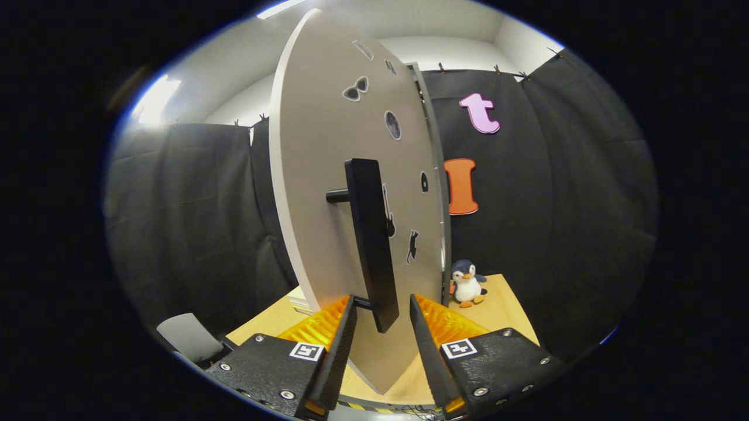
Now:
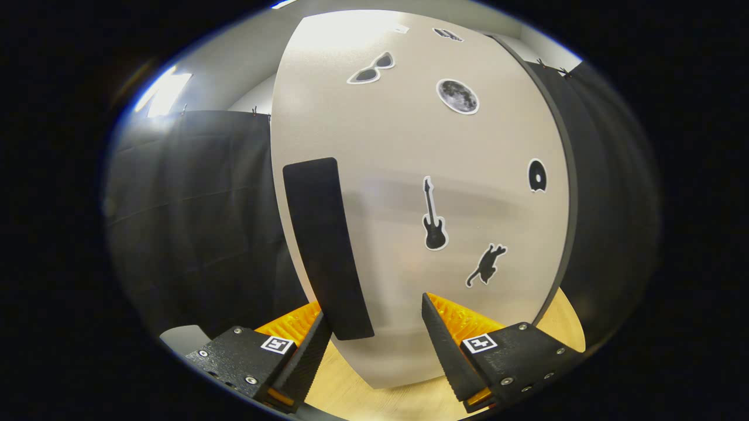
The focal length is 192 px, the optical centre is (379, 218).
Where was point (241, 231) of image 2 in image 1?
[227, 231]
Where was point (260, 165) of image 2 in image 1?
[242, 173]
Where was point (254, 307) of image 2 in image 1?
[241, 298]
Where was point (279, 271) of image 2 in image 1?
[259, 265]
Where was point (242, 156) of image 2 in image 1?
[227, 167]
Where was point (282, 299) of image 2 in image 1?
[262, 291]
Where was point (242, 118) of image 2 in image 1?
[226, 131]
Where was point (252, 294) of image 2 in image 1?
[237, 285]
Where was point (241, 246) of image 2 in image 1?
[228, 243]
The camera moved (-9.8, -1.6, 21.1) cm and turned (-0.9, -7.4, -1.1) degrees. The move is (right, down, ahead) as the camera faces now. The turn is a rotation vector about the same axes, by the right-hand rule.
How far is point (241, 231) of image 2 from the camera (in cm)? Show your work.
In image 1: (227, 231)
Lens distortion: too large to triangulate
Depth by eye ~ 78.0 cm
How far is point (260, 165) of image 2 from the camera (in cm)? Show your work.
In image 1: (242, 173)
Lens distortion: too large to triangulate
Depth by eye ~ 88.5 cm
